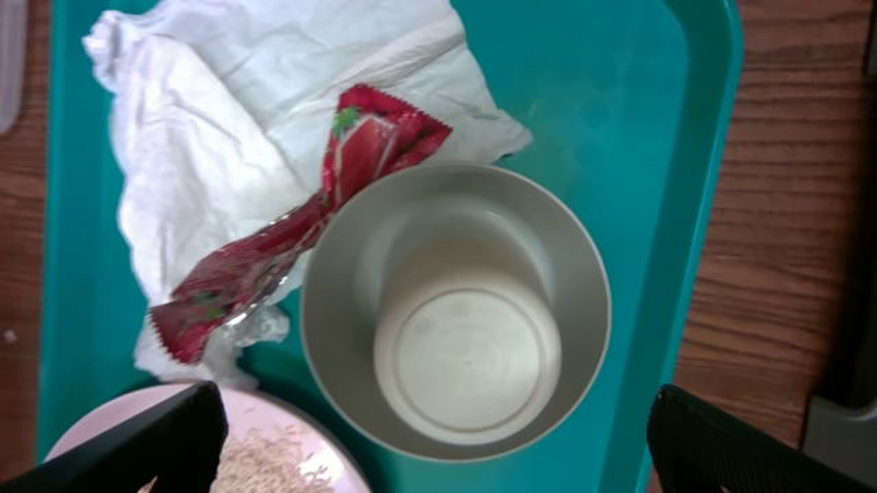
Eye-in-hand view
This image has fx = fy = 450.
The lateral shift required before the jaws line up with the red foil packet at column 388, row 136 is 0.021 m to the left.
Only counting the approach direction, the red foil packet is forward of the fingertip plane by 0.126 m.
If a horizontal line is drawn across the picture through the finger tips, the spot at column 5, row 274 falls above it.
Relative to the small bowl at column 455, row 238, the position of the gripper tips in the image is lower.
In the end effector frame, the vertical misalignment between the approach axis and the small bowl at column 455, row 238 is 0.003 m up.
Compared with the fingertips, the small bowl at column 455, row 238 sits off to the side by 0.007 m to the right.
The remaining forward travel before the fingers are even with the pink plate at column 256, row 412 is 0.098 m.
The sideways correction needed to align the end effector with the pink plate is 0.091 m to the left.
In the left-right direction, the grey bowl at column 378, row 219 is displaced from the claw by 0.024 m to the left.
